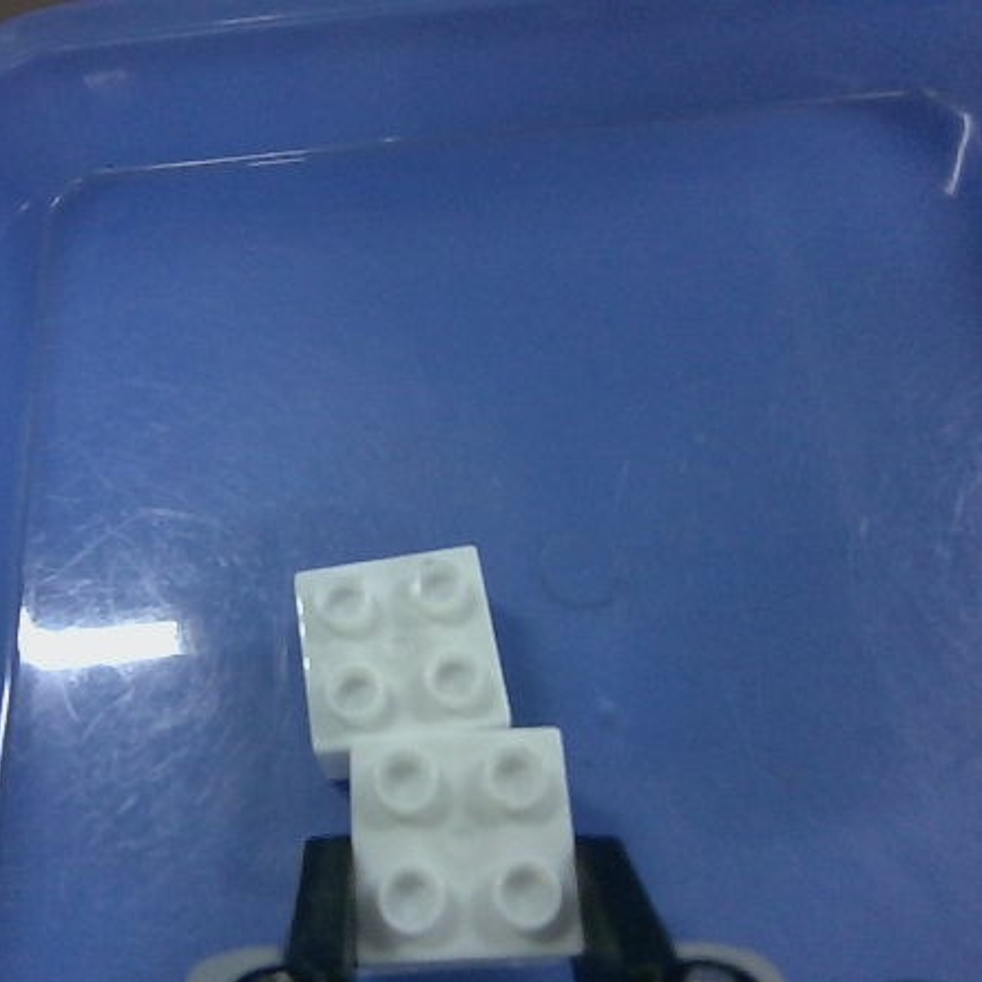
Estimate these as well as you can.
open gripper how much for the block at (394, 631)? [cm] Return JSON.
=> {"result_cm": 3.1}
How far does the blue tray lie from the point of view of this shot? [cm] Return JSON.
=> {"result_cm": 22.1}
